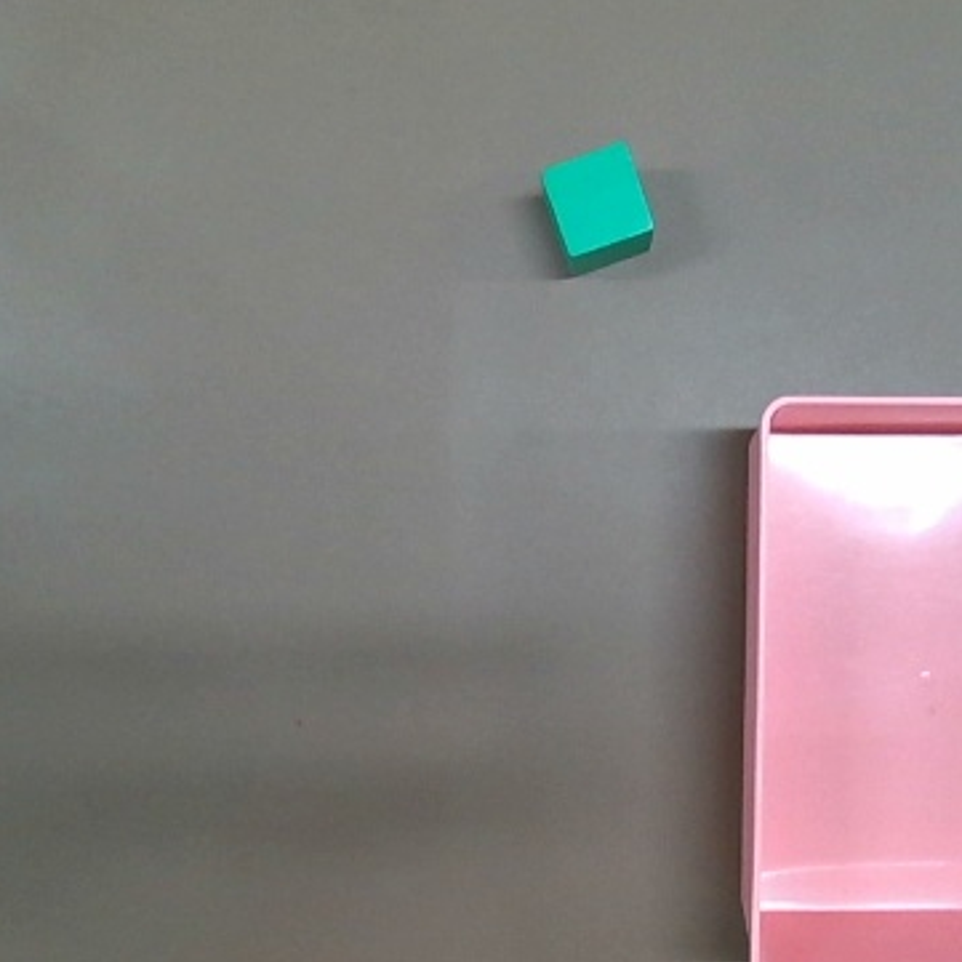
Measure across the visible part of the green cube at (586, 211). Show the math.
True size ~ 4.8 cm
Endpoints: (556, 221), (642, 194)
Apparent size = sqrt((642 - 556)**2 + (221 - 194)**2) = 90 px
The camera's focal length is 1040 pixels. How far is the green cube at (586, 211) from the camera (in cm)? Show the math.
Distance from the camera = focal length * true size / apparent size = 1040 * 4.8 / 90 = 55.5 cm
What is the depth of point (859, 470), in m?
0.615
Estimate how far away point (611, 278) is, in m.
0.603
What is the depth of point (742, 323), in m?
0.606
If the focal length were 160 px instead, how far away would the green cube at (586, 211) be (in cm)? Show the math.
Distance from the camera = focal length * true size / apparent size = 160 * 4.8 / 90 = 8.5 cm
